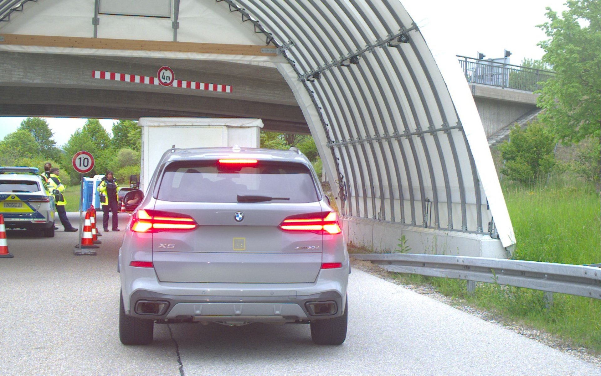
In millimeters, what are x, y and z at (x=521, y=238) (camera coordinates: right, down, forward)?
(3544, 862, 17005)

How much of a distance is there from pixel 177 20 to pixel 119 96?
18255 mm

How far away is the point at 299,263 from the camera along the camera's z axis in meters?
8.60

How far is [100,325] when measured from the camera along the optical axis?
10.7m

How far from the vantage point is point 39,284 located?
14.6 metres

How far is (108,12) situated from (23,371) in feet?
60.4

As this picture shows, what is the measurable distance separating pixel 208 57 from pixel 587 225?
12101 millimetres

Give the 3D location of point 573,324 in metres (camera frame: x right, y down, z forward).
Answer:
(2.86, 1.44, 11.13)

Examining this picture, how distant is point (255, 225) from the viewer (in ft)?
28.1

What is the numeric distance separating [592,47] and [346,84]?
6.68 m

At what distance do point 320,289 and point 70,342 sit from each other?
251cm

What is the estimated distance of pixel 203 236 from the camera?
8578mm

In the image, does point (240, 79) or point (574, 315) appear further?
point (240, 79)

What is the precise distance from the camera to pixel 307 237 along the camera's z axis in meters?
8.68

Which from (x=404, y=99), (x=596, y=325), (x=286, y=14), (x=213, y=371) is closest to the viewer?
(x=213, y=371)

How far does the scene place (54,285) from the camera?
14325 mm

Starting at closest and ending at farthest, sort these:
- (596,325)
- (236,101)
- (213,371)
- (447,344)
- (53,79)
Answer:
(213,371), (447,344), (596,325), (53,79), (236,101)

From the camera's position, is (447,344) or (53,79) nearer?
(447,344)

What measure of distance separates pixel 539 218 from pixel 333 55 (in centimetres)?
722

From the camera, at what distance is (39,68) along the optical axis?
118 feet

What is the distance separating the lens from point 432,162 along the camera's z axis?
20361 millimetres

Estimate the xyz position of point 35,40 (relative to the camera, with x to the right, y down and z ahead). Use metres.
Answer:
(-6.18, -3.34, 25.18)

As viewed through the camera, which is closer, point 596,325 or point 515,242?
point 596,325
